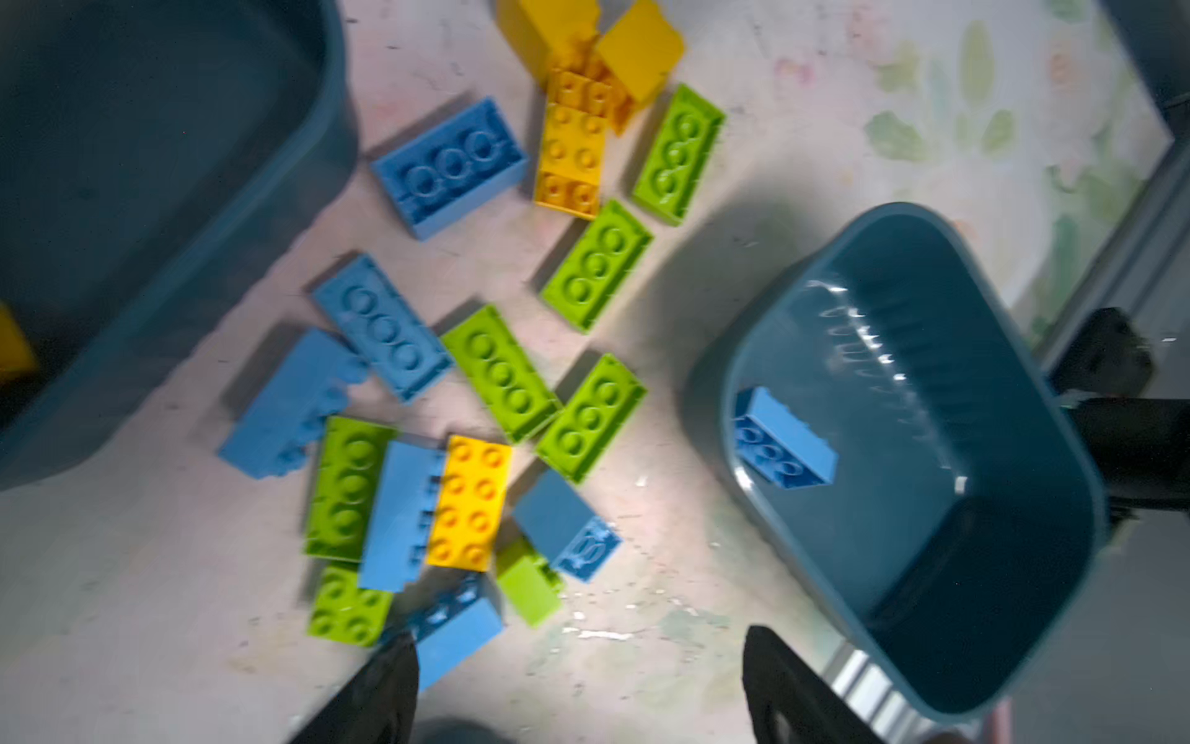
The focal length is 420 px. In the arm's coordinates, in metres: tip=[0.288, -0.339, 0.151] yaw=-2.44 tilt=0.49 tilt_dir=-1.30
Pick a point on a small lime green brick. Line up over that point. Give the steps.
Small lime green brick: at (530, 584)
Where the gripper would land: (523, 503)
Offset right in the picture ~ 0.002 m
Offset up in the picture ~ -0.035 m
Picture right, in the arm's axes = (cos(yaw), sin(yaw)) = (cos(-2.44), sin(-2.44)) = (-0.764, -0.645)
Picture up, in the arm's axes = (-sin(yaw), cos(yaw)) = (0.645, -0.764)
Move = offset right * picture right + offset up * picture up = 0.002 * (-0.764, -0.645) + (-0.035) * (0.645, -0.764) = (-0.024, 0.025) m
Target = tip + move = (0.288, -0.339) + (-0.024, 0.025) = (0.264, -0.314) m
Length of the move = sqrt((-0.024)**2 + 0.025**2) = 0.035 m
Lined up to begin with (within 0.02 m)? 0.035 >= 0.02, so no
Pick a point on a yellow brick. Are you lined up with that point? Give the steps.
Yellow brick: at (468, 502)
Where the gripper would land: (523, 503)
Offset right in the picture ~ -0.027 m
Offset up in the picture ~ 0.001 m
Picture right, in the arm's axes = (cos(yaw), sin(yaw)) = (cos(-2.44), sin(-2.44)) = (-0.764, -0.645)
Picture up, in the arm's axes = (-sin(yaw), cos(yaw)) = (0.645, -0.764)
Move = offset right * picture right + offset up * picture up = -0.027 * (-0.764, -0.645) + 0.001 * (0.645, -0.764) = (0.021, 0.017) m
Target = tip + move = (0.288, -0.339) + (0.021, 0.017) = (0.309, -0.322) m
Length of the move = sqrt(0.021**2 + 0.017**2) = 0.027 m
Lined up (within 0.02 m)? 0.027 >= 0.02, so no
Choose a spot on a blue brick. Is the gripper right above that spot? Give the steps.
Blue brick: at (465, 161)
Where the gripper would land: (523, 503)
Offset right in the picture ~ -0.027 m
Offset up in the picture ~ 0.155 m
Picture right, in the arm's axes = (cos(yaw), sin(yaw)) = (cos(-2.44), sin(-2.44)) = (-0.764, -0.645)
Picture up, in the arm's axes = (-sin(yaw), cos(yaw)) = (0.645, -0.764)
Move = offset right * picture right + offset up * picture up = -0.027 * (-0.764, -0.645) + 0.155 * (0.645, -0.764) = (0.121, -0.101) m
Target = tip + move = (0.288, -0.339) + (0.121, -0.101) = (0.409, -0.440) m
Length of the move = sqrt(0.121**2 + (-0.101)**2) = 0.158 m
Lined up (within 0.02 m)? 0.158 >= 0.02, so no
